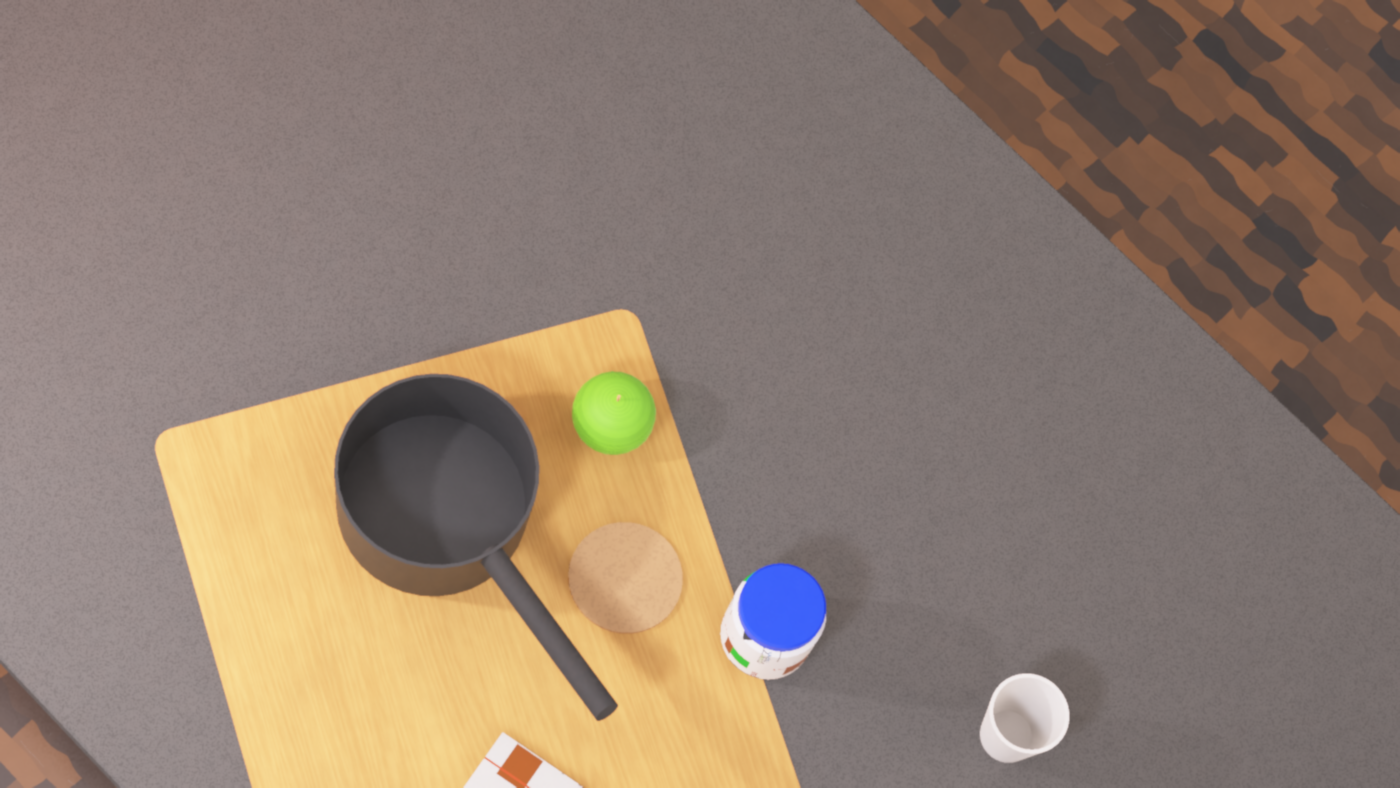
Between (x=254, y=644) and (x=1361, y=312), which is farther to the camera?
(x=1361, y=312)

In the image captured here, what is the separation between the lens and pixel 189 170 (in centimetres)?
255.7

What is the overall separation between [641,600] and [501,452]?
0.178 metres

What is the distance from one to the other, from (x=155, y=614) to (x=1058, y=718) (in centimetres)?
76.2

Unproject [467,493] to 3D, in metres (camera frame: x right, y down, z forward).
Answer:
(-0.200, 0.086, 2.484)

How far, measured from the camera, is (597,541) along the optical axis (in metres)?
2.484

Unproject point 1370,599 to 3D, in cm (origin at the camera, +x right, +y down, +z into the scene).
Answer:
(59.5, 18.3, 256.3)

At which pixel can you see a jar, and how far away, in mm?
[773,621], 2380 mm

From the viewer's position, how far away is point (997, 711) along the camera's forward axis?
8.120ft

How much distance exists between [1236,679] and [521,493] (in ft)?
2.115

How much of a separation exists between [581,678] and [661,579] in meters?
0.183

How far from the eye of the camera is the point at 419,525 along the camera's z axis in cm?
246.9

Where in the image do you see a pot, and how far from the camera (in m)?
[449, 502], 2.479 m

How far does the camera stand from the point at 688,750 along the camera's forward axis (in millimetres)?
2437

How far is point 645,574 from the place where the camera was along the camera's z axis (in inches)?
97.62

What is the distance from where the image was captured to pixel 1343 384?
3397mm

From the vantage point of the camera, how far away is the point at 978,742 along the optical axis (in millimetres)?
2472

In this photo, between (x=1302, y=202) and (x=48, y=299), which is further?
(x=1302, y=202)

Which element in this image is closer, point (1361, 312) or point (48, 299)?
point (48, 299)
